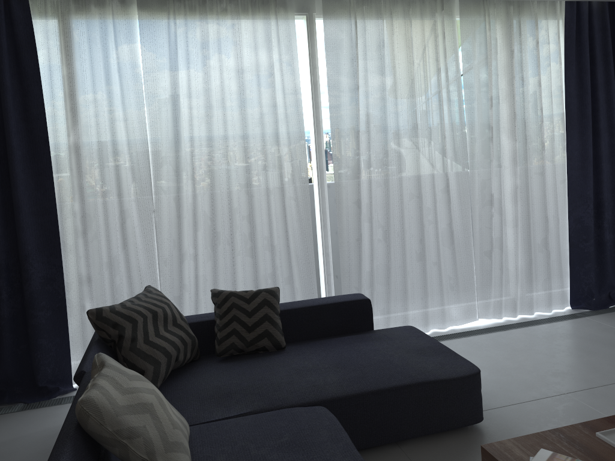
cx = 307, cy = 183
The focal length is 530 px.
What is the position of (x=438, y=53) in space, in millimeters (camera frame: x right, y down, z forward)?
(998, -994, 4051)

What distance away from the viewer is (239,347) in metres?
2.94

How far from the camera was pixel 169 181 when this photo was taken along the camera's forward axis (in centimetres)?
370

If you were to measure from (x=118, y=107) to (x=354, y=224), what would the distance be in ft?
6.09

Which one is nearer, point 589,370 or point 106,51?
point 589,370

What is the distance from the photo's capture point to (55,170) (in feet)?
11.4

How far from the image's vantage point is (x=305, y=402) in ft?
7.84

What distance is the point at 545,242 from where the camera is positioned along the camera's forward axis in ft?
14.3

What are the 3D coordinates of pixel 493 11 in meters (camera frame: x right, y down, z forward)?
(1.48, -1.37, 4.22)

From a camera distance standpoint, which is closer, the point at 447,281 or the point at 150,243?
the point at 150,243

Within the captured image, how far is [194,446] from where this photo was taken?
6.64 ft

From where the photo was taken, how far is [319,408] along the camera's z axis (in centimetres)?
234

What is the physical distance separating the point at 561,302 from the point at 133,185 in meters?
3.53

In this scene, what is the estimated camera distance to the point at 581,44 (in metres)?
4.40

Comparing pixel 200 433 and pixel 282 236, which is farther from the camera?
pixel 282 236

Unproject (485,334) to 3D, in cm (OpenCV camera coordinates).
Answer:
(134, 114, 399)

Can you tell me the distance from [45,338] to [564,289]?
3985 millimetres

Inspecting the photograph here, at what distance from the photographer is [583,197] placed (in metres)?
4.43

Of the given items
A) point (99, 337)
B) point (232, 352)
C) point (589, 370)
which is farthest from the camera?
point (589, 370)

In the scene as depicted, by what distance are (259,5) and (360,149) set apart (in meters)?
1.28

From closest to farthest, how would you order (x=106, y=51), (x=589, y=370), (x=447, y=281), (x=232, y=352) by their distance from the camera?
(x=232, y=352) → (x=589, y=370) → (x=106, y=51) → (x=447, y=281)

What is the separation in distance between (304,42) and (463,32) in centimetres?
126

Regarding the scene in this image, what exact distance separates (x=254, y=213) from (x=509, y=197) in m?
2.08
